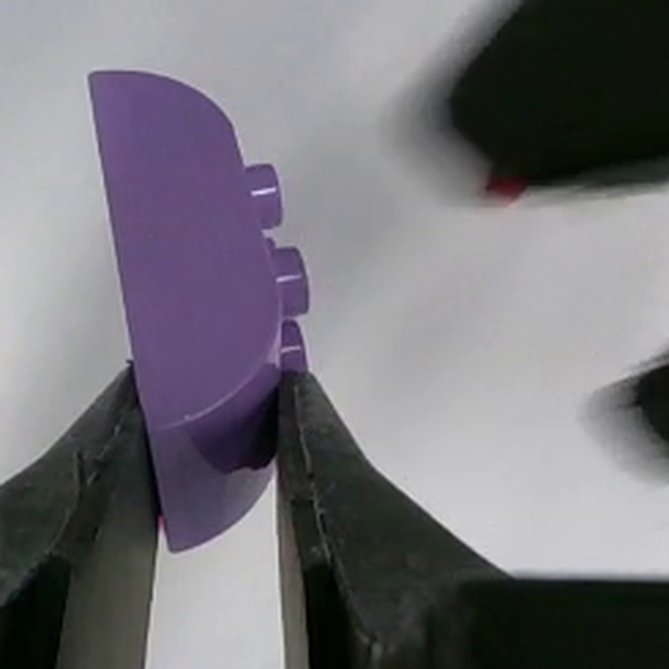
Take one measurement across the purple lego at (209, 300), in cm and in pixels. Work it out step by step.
True size ≈ 2.4 cm
Opposite edges: (124, 314), (307, 285)
Size in pixels = √((307 - 124)² + (314 - 285)²) = 185 px
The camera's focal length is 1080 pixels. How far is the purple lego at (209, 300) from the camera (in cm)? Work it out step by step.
Depth = focal length · true size / size in pixels = 1080 · 2.4 / 185 = 14.0 cm
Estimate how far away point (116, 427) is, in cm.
11.8
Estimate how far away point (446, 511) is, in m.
0.404
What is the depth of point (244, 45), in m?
0.352
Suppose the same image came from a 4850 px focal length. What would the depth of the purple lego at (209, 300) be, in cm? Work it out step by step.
Depth = focal length · true size / size in pixels = 4850 · 2.4 / 185 = 62.9 cm
